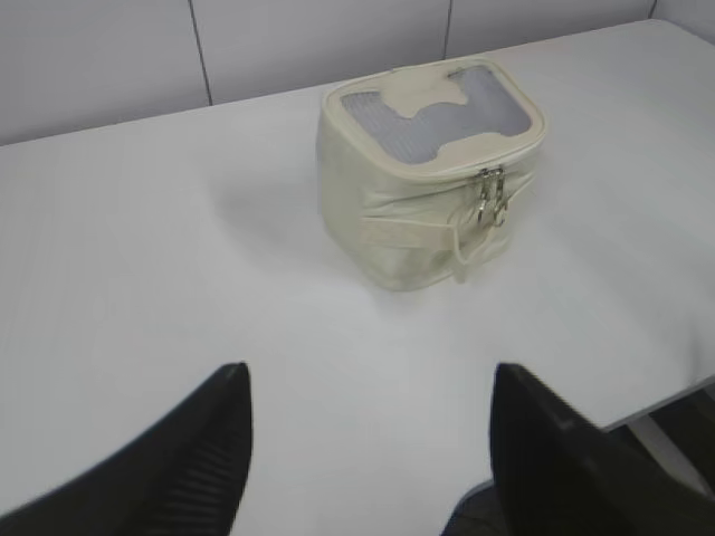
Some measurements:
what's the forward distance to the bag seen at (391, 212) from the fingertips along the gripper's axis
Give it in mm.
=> approx. 311 millimeters
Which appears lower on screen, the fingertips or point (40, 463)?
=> point (40, 463)
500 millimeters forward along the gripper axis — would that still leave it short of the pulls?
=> no
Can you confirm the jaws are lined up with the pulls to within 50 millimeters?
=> no
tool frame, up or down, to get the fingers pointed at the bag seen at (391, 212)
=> down
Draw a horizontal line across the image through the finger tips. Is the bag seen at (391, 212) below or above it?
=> above
